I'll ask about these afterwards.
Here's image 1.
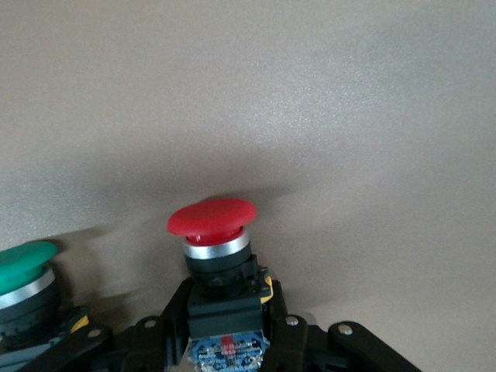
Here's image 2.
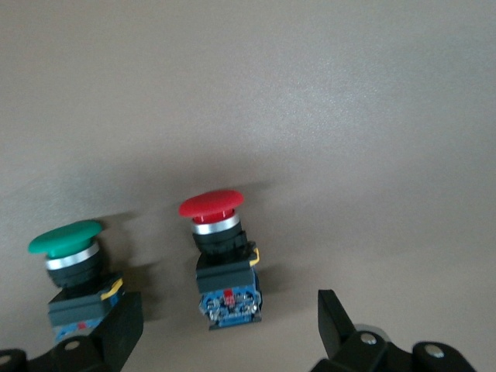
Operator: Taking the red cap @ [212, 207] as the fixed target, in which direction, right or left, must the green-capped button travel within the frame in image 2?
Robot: right
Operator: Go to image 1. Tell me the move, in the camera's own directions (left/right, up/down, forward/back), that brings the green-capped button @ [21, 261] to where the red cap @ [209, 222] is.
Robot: right: 9 cm, then up: 2 cm, then back: 1 cm
